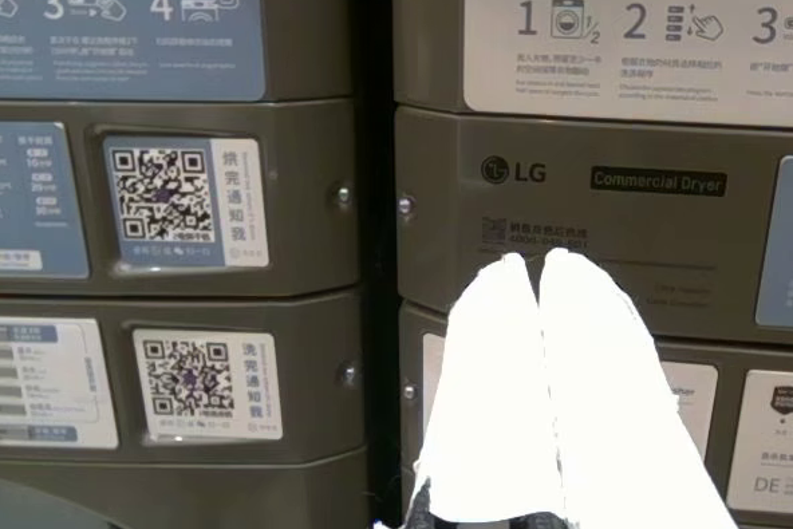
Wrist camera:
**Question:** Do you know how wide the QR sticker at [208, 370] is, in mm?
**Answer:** roughly 96 mm

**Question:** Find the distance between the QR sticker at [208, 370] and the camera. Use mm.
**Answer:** roughly 616 mm

